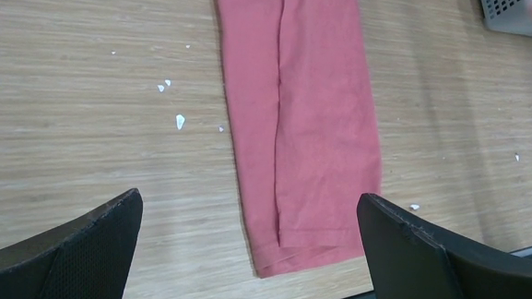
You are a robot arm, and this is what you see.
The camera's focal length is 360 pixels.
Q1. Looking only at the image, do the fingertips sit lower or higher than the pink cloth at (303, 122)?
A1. lower

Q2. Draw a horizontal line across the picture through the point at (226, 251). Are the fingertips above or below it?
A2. above

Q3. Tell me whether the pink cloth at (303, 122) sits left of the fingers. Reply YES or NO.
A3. NO

